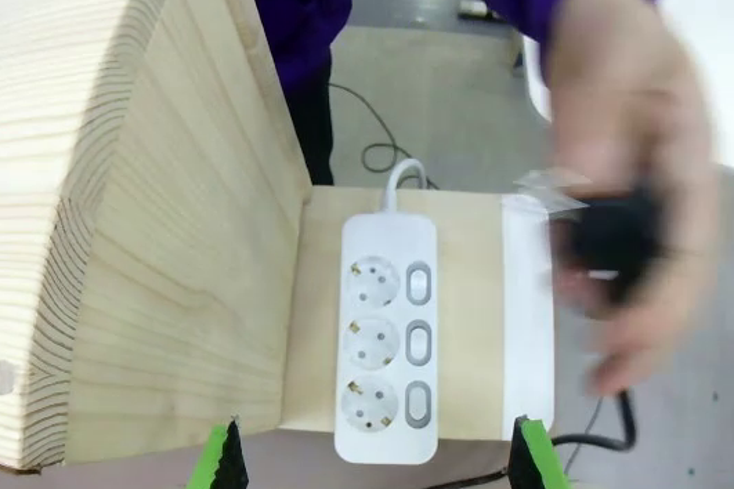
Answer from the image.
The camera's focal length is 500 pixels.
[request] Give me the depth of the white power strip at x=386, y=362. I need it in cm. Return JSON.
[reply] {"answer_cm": 33.6}
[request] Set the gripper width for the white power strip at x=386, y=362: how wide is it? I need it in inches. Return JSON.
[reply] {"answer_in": 2.7}
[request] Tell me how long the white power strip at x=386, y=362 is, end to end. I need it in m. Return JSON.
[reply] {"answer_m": 0.196}
